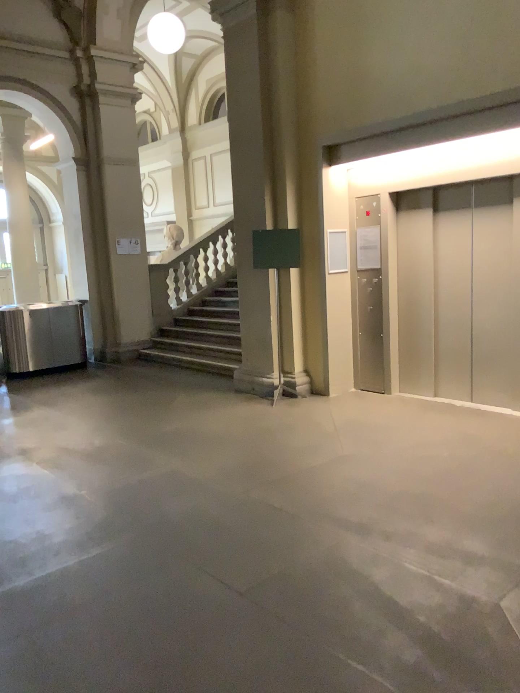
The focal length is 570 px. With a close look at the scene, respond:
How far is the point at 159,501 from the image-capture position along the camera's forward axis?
12.1 feet

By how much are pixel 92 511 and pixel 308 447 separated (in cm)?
177

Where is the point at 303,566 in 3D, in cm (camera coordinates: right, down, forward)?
(22, 111, 282)

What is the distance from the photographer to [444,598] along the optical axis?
249 centimetres

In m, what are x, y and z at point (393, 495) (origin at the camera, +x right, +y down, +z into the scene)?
(0.83, 0.98, 3.58)

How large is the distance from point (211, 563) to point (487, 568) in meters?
1.33

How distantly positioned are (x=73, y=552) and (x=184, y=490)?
926 millimetres

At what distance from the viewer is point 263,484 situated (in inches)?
152

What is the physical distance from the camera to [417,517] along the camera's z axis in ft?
10.7

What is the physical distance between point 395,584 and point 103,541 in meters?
1.58

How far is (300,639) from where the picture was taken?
7.50 ft

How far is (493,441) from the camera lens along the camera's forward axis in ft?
14.6

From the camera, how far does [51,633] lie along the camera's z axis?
94.1 inches

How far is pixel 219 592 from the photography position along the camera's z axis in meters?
2.63

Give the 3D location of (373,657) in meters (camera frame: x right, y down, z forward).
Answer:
(0.43, 1.20, 2.16)

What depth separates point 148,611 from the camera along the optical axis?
8.23 ft
